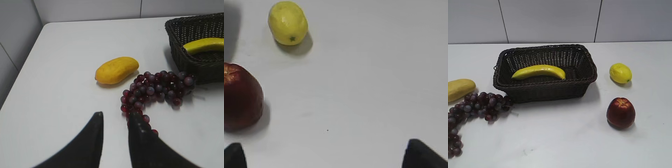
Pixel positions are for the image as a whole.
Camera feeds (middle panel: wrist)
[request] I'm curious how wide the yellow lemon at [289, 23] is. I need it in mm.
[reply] Probably around 56 mm.
